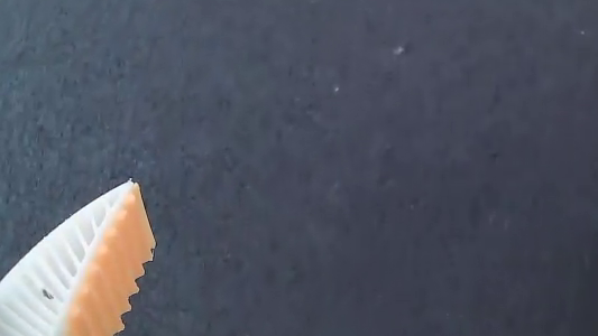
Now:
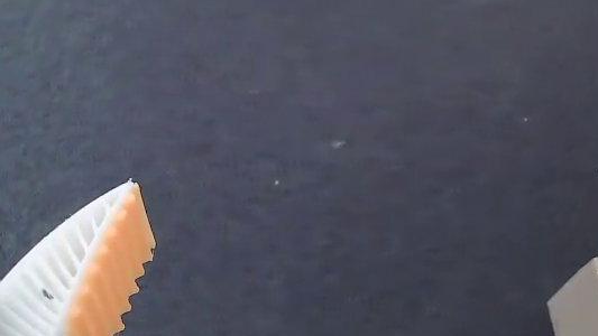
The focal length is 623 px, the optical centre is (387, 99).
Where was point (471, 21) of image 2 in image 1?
out of view
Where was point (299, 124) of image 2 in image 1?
[359, 32]
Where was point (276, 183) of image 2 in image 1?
[336, 89]
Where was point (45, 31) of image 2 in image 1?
out of view
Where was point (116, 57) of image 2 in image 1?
out of view
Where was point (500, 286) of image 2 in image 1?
[561, 195]
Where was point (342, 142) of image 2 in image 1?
[403, 48]
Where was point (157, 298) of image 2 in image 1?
[208, 209]
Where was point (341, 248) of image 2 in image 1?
[402, 153]
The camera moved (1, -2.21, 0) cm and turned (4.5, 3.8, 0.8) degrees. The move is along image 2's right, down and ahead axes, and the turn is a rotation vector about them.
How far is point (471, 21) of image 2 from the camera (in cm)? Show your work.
Match in image 1: out of view, so can't triangulate
Depth by eye: about 34.2 cm
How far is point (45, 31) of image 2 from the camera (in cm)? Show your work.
Match in image 1: out of view, so can't triangulate
Depth by eye: about 35.8 cm
